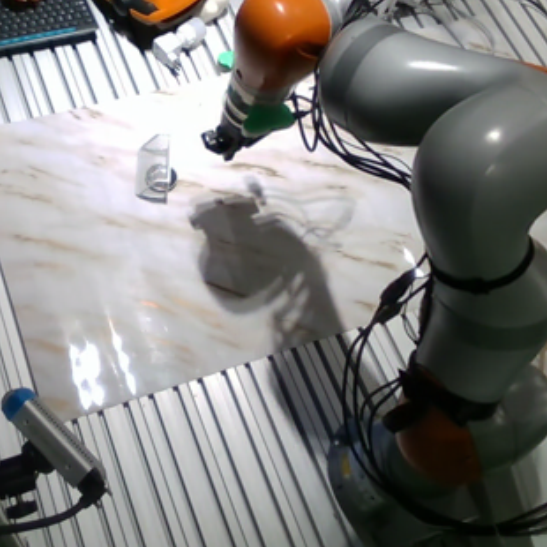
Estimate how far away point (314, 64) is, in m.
1.075
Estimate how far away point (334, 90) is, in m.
0.933
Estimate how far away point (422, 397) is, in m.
0.947
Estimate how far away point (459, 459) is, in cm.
94.3
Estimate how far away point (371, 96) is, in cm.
89.0
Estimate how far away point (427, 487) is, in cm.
97.7
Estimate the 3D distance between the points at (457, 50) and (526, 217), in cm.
21.8
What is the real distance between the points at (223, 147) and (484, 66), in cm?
58.4
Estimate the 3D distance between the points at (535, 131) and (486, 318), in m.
0.219
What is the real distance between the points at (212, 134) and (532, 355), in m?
0.633
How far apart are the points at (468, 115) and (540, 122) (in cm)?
6.5
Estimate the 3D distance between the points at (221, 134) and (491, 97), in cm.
58.7
